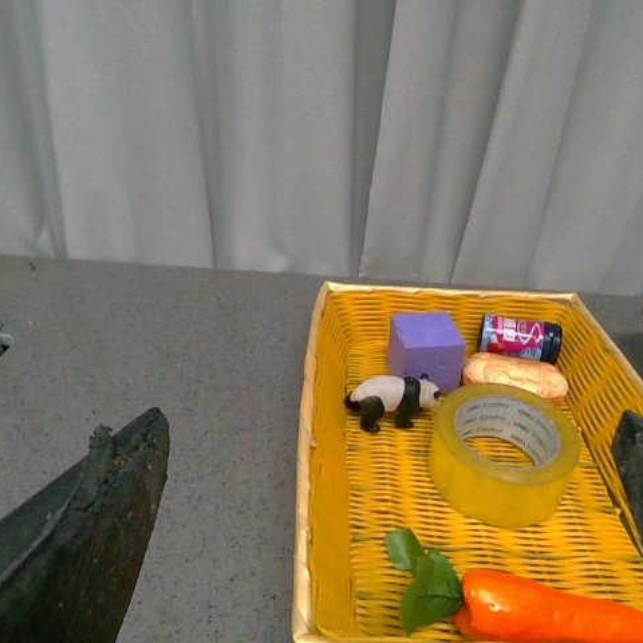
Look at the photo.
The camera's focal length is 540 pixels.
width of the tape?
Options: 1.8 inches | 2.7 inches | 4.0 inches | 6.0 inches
4.0 inches
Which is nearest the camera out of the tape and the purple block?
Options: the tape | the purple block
the tape
